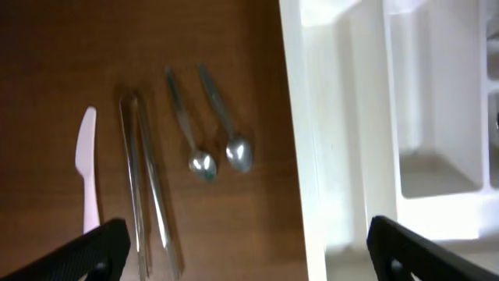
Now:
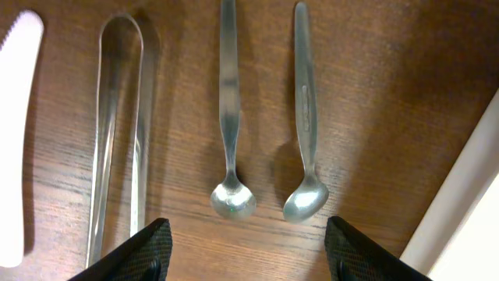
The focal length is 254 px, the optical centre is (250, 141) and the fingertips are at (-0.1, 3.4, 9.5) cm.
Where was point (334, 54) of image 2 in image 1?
[223, 78]
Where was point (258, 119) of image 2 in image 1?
[200, 120]
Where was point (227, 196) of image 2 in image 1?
[199, 165]
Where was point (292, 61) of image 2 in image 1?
[204, 87]
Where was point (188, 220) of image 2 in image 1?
[186, 190]
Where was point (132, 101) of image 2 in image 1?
[140, 132]
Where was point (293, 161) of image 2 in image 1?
[225, 134]
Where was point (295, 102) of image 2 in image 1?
[213, 104]
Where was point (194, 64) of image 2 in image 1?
[163, 105]
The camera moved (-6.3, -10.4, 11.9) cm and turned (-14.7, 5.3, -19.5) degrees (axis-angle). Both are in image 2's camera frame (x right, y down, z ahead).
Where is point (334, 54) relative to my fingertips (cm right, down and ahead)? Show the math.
Same point in image 1: (223, 78)
Lens distortion: small
Corrected for the turn = (223, 78) rotated by (14.7, -5.3, 19.5) degrees = (232, -8)
Parallax in x = 232 - 334 = -102 px
Pixels from centre = 232 - 250 = -18 px
Depth = (focal length * move right - pixels from centre * move ahead) / parallax = (254 * (-6.3) - (-18) * 11.9) / (-102) = (-1600.2 - (-214.2)) / (-102) = -1386 / (-102) = 13.6 cm
Right of the camera = (x - centre x) * depth / focal length = (334 - 250) * 13.6 / 254 = 4.5 cm
Down from the camera = (y - centre y) * depth / focal length = (54 - 141) * 13.6 / 254 = -4.7 cm
From the fingertips = (right, down, depth) - fingertips = (4.5, -4.7, 13.6) - (-0.1, 3.4, 9.5) = (4.6, -8.1, 4.1) cm
If I closed now, would that point be between the fingertips? no
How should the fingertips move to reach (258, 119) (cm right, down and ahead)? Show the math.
Same point in image 1: (200, 120)
Lens distortion: small
Corrected for the turn = (200, 120) rotated by (14.7, -5.3, 19.5) degrees = (194, 30)
Parallax in y = 30 - 119 = -89 px
Pixels from centre = 30 - 141 = -111 px
Depth = (focal length * move down - pixels from centre * move ahead) / parallax = (254 * (-10.4) - (-111) * 11.9) / (-89) = (-2641.6 - (-1320.9)) / (-89) = -1320.7 / (-89) = 14.8 cm
Right of the camera = (x - centre x) * depth / focal length = (258 - 250) * 14.8 / 254 = 0.5 cm
Down from the camera = (y - centre y) * depth / focal length = (119 - 141) * 14.8 / 254 = -1.3 cm
From the fingertips = (right, down, depth) - fingertips = (0.5, -1.3, 14.8) - (-0.1, 3.4, 9.5) = (0.6, -4.7, 5.3) cm
If I closed now, would that point be between the fingertips? no
